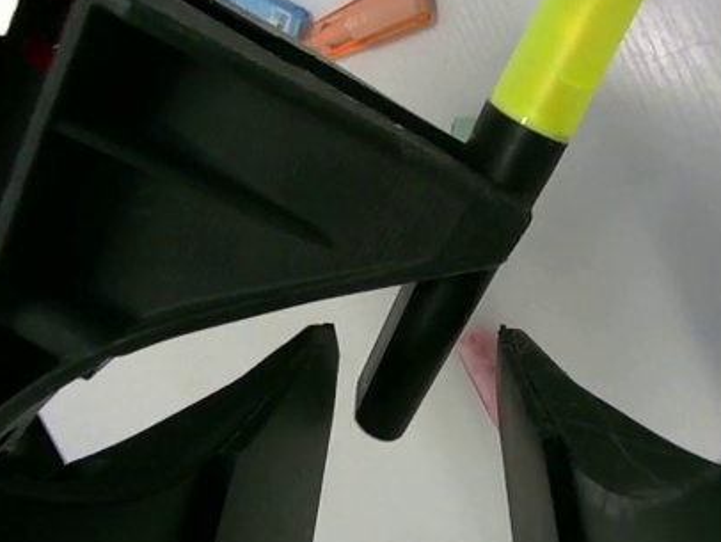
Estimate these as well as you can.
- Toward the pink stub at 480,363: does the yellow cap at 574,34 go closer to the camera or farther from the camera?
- farther
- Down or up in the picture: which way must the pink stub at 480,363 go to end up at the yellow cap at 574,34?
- up
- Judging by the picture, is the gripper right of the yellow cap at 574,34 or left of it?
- left
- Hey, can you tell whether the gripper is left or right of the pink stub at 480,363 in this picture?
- left
